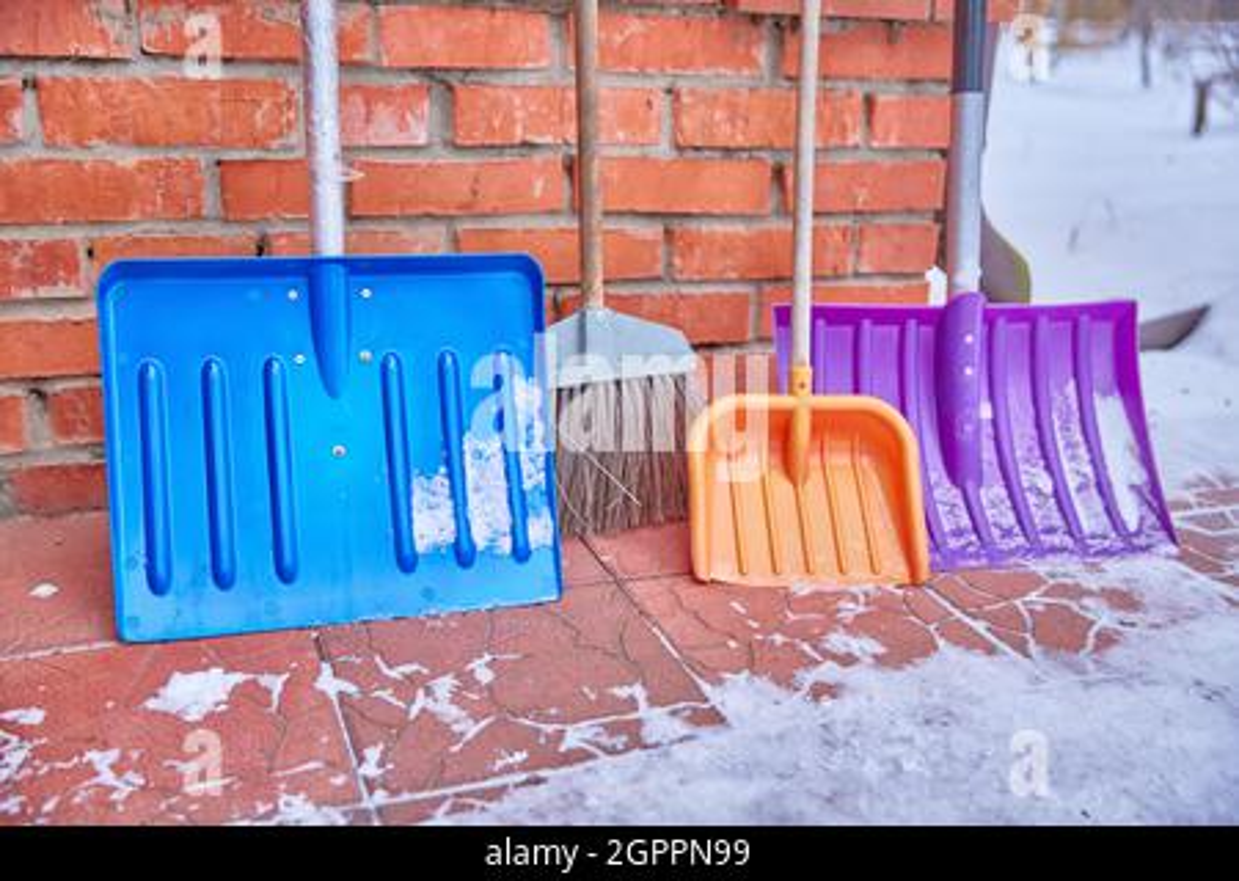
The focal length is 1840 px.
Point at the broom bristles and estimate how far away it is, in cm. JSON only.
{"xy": [623, 452], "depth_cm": 182.7}
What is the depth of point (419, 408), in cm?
170.4
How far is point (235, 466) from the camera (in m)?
1.655
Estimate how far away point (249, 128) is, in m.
1.817
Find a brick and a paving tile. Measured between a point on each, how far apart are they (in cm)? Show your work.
Brick: at (169, 111), depth: about 179.0 cm
Paving tile: at (507, 692), depth: about 153.7 cm
Offset across the image: about 63.2 cm
Depth offset = 179.0 - 153.7 = 25.3 cm
Total distance = sqrt(offset across the image^2 + depth offset^2) = sqrt(63.2^2 + 25.3^2) = 68.1 cm
